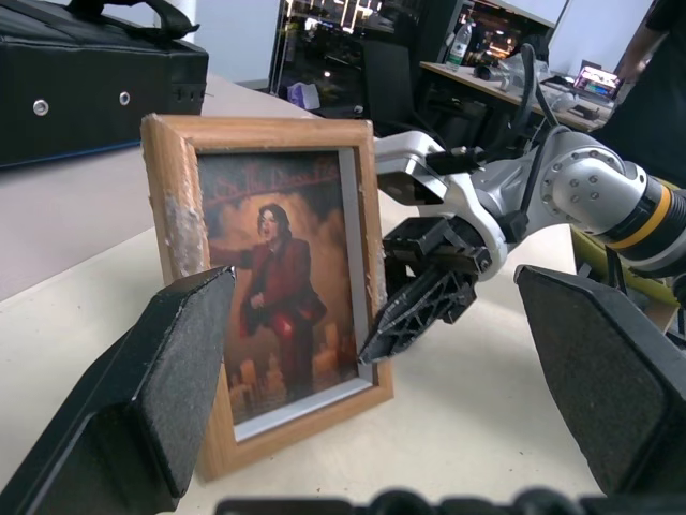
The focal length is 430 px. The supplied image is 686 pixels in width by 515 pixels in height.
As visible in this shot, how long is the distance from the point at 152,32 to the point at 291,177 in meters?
0.36

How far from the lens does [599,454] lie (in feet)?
0.23

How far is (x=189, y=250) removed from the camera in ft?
0.57

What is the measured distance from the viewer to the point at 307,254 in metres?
0.22

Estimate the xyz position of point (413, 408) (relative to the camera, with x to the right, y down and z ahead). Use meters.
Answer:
(0.043, 0.092, 0.261)

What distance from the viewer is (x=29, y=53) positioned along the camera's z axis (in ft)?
1.00

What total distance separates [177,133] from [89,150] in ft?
0.90

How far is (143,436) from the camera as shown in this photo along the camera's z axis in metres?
0.06

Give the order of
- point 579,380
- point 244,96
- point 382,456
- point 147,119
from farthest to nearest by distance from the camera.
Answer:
point 244,96 → point 382,456 → point 147,119 → point 579,380

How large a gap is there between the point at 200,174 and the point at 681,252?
0.31 meters

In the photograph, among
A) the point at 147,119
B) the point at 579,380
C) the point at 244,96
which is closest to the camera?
the point at 579,380

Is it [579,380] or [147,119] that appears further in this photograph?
[147,119]

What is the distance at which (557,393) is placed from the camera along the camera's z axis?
84 millimetres

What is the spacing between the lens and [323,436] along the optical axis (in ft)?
0.76

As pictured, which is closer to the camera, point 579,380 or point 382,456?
point 579,380

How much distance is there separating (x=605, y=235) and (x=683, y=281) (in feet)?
0.22

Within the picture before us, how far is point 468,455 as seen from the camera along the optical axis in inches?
9.63

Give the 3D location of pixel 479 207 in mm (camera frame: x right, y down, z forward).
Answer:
(85, -32, 264)

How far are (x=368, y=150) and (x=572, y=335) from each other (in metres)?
0.17

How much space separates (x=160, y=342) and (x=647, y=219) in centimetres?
31.9

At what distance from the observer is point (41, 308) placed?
252mm

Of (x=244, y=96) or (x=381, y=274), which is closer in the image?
(x=381, y=274)

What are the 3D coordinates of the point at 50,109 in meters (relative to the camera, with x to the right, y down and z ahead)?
(-0.234, -0.120, 0.333)
